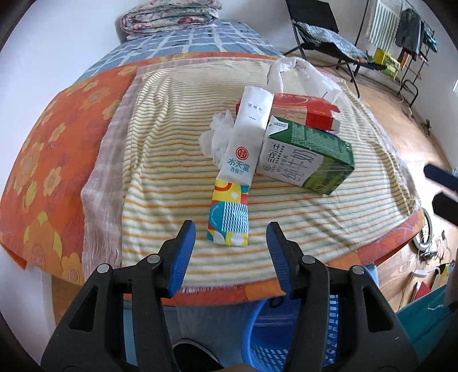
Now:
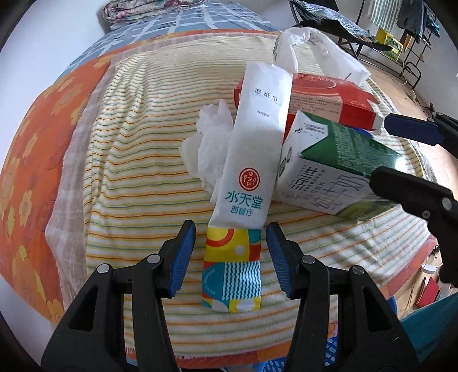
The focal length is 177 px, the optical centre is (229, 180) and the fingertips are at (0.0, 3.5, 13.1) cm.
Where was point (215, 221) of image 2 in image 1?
[221, 176]
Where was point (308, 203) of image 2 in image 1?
[280, 174]
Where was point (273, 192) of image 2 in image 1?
[257, 164]
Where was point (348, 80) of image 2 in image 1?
[321, 97]
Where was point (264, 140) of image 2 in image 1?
[251, 133]
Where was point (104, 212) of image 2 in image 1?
[142, 175]
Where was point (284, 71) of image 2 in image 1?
[269, 92]
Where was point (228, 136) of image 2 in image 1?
[230, 130]
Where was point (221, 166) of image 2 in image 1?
[225, 147]
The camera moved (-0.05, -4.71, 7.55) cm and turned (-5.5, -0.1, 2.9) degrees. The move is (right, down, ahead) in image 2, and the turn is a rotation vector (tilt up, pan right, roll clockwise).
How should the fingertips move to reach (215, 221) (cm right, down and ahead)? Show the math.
In image 1: (221, 176)
Lens distortion: small
Corrected for the turn = (221, 176) rotated by (5.5, 0.1, -2.9) degrees = (221, 159)
Disparity in y = 159 - 221 = -62 px
Pixels from centre = 159 - 180 = -21 px
Depth = (focal length × move down - pixels from centre × move ahead) / disparity = (177 × (-4.71) - (-21) × 7.55) / (-62) = (-833.67 - (-158.55)) / (-62) = -675.12 / (-62) = 10.9 cm
Right of the camera = (x - centre x) × depth / focal length = (215 - 229) × 10.9 / 177 = -0.9 cm
Down from the camera = (y - centre y) × depth / focal length = (221 - 180) × 10.9 / 177 = 2.5 cm
Offset = (right, down, depth) - fingertips = (-0.9, 2.5, 10.9) - (0.0, 3.5, 13.1) = (-0.9, -1.0, -2.2) cm
Between the fingers? maybe
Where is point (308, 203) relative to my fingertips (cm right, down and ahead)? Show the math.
In image 1: (280, 174)
Lens distortion: small
Corrected for the turn = (280, 174) rotated by (5.5, 0.1, -2.9) degrees = (280, 154)
Disparity in y = 154 - 203 = -49 px
Pixels from centre = 154 - 180 = -26 px
Depth = (focal length × move down - pixels from centre × move ahead) / disparity = (177 × (-4.71) - (-26) × 7.55) / (-49) = (-833.67 - (-196.3)) / (-49) = -637.37 / (-49) = 13.0 cm
Right of the camera ≈ 6.3 cm
Down from the camera ≈ 1.8 cm
Offset = (right, down, depth) - fingertips = (6.3, 1.8, 13.0) - (0.0, 3.5, 13.1) = (6.3, -1.7, -0.1) cm
Between the fingers? no
